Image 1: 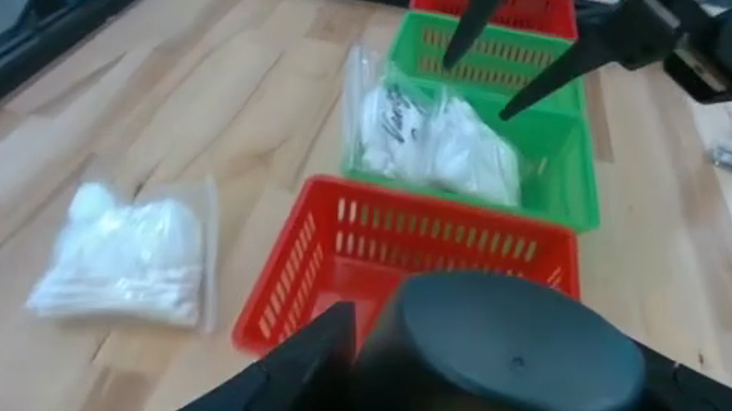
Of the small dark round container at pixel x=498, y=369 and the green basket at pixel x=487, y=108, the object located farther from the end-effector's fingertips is the green basket.
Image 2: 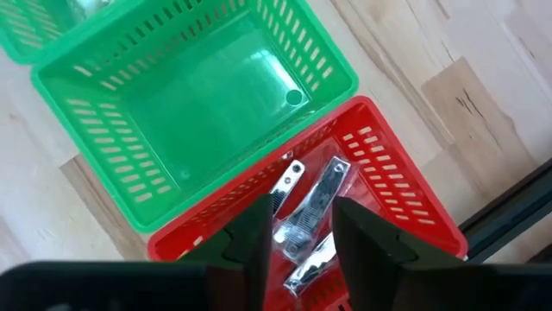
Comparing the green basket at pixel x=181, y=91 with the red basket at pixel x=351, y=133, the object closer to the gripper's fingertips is the red basket.
